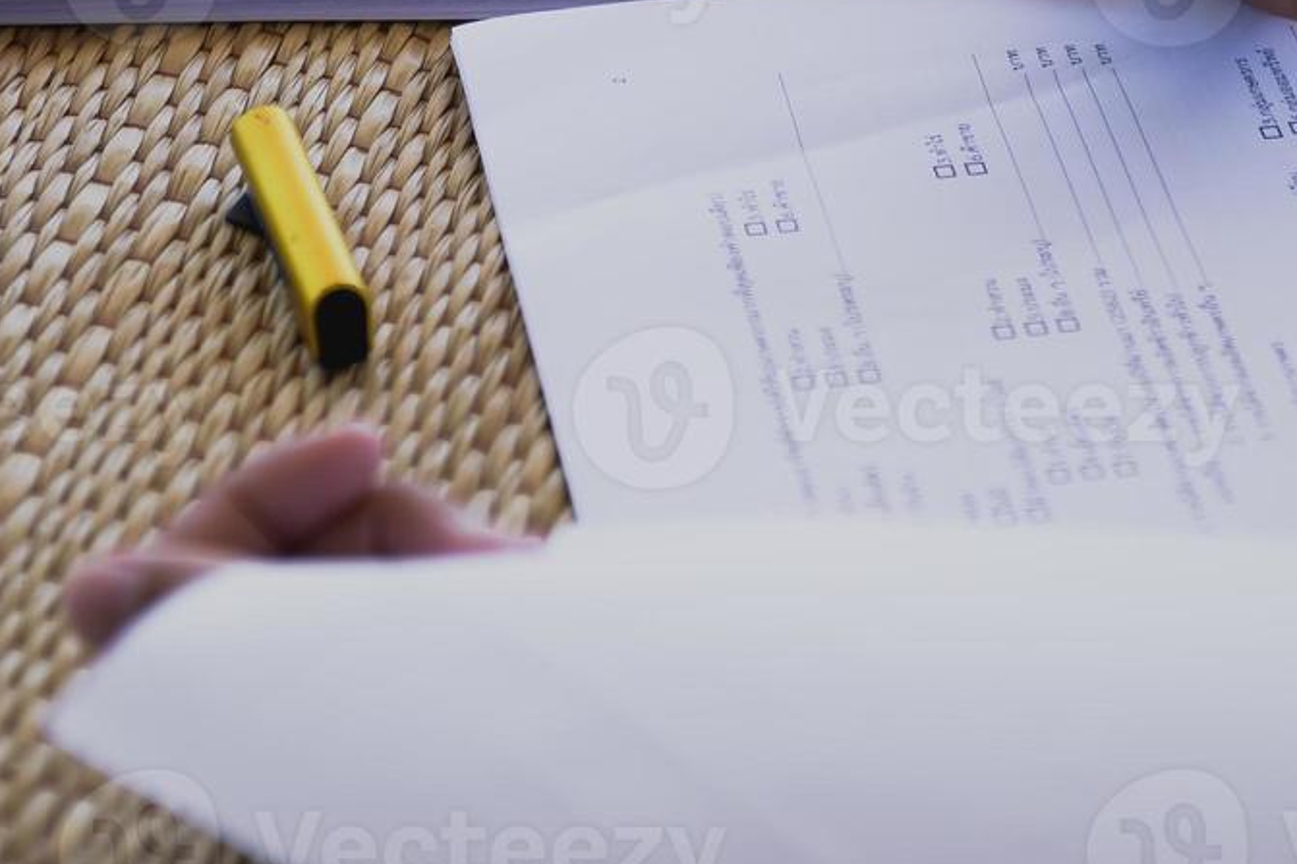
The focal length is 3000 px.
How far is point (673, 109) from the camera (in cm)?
59.4
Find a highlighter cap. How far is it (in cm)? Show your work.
Pixel: (304, 236)
Edge pixels: (254, 109), (354, 368)
Size in pixels = √((354 − 254)² + (368 − 109)²) = 278 px
Physical size ≈ 5.1 cm
Depth = focal length × physical size ÷ size in pixels = 3000 × 5.1 ÷ 278 = 55.0 cm
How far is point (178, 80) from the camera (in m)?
0.59
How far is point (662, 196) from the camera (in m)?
0.58
